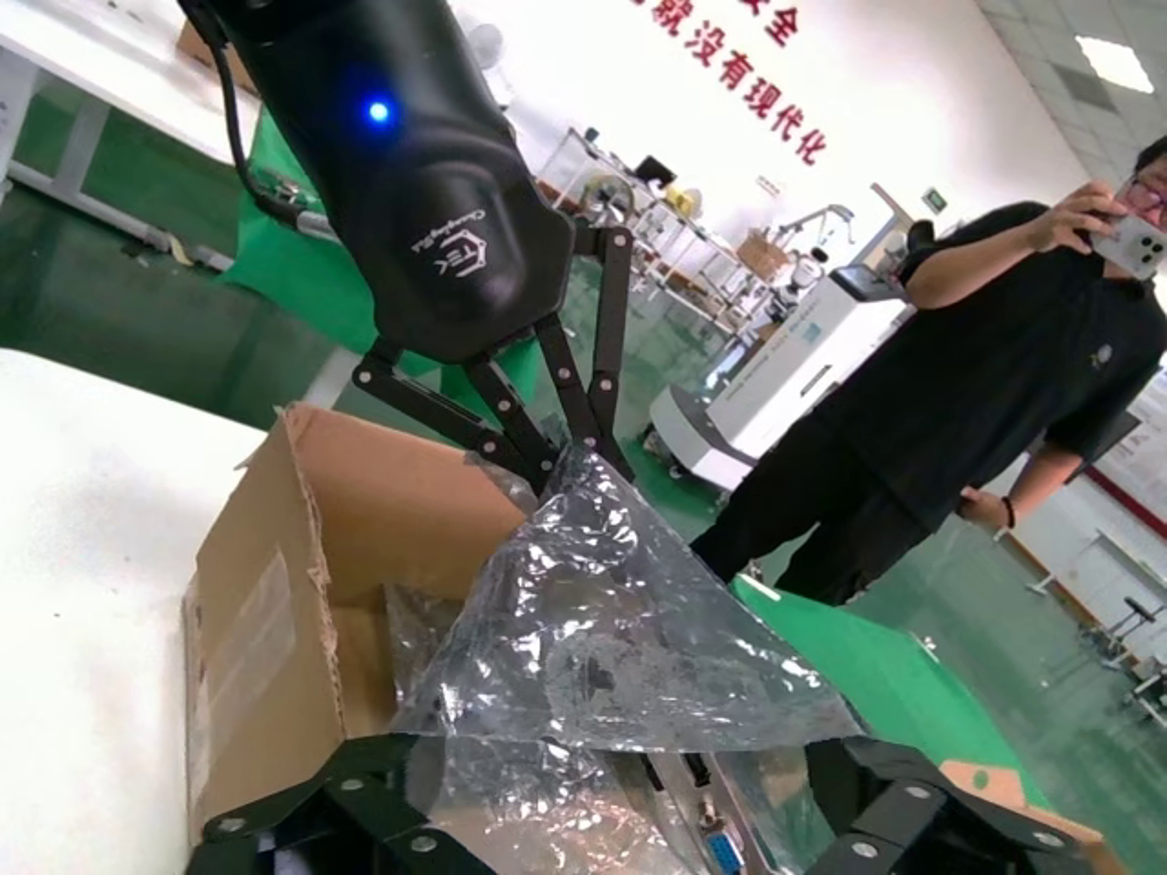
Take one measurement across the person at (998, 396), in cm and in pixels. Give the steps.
Actual size ~ 49.5 cm
Endpoints: (900, 328), (1087, 458)
Size in pixels = sqrt((1087 - 900)**2 + (458 - 328)**2) = 228 px
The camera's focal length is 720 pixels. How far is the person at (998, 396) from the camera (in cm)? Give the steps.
Distance from the camera = focal length * actual size / size in pixels = 720 * 49.5 / 228 = 156.3 cm
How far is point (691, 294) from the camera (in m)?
6.333
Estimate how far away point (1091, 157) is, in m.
7.002
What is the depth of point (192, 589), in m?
0.443
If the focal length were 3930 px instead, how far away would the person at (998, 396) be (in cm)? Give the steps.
Distance from the camera = focal length * actual size / size in pixels = 3930 * 49.5 / 228 = 853.2 cm
